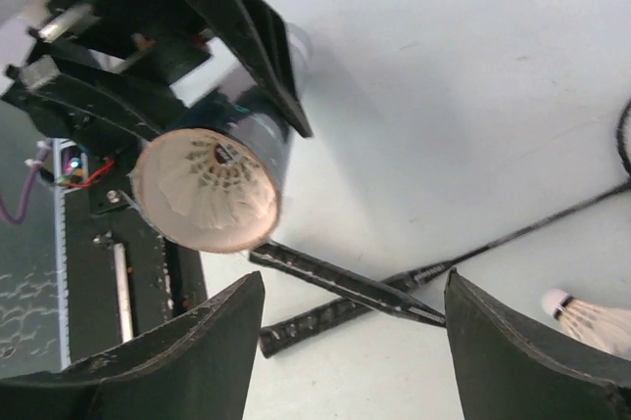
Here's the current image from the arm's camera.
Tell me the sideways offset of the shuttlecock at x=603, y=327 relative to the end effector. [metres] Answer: right: 0.207
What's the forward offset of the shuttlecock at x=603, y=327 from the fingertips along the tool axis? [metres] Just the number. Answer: 0.078
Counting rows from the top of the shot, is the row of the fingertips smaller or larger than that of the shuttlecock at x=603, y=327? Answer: smaller
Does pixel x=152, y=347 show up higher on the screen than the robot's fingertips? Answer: no
